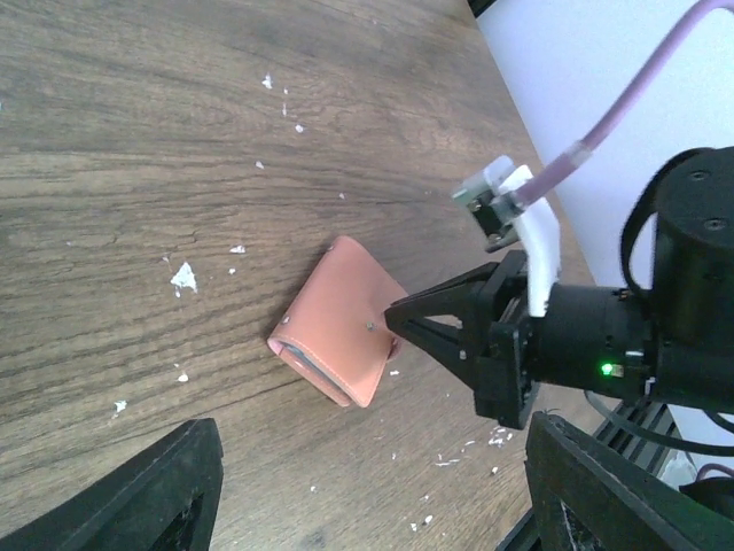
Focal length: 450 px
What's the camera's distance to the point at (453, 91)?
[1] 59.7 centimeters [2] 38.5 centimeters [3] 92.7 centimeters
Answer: 1
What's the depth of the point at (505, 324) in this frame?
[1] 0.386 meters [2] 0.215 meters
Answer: 2
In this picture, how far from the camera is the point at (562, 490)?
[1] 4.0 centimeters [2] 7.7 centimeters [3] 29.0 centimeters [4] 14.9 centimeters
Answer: 2
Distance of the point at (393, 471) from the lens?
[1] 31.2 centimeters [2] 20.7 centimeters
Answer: 1
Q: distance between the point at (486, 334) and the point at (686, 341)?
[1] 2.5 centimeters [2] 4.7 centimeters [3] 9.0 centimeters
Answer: 3
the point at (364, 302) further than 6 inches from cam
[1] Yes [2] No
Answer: 1
